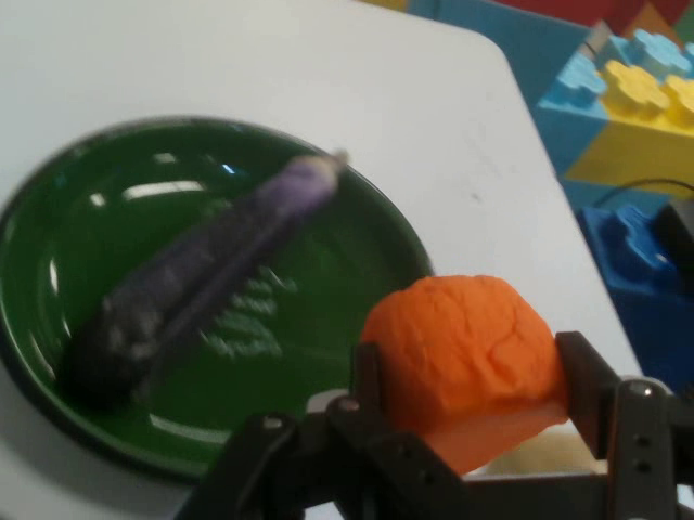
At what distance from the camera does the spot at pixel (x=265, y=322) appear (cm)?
35.1 cm
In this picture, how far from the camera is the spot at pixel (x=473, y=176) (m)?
0.502 m
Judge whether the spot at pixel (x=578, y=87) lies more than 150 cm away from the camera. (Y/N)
N
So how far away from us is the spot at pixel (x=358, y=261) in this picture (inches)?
15.6 in
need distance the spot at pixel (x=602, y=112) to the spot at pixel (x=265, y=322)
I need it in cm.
100.6 cm
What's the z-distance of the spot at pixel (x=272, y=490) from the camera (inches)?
4.9 in
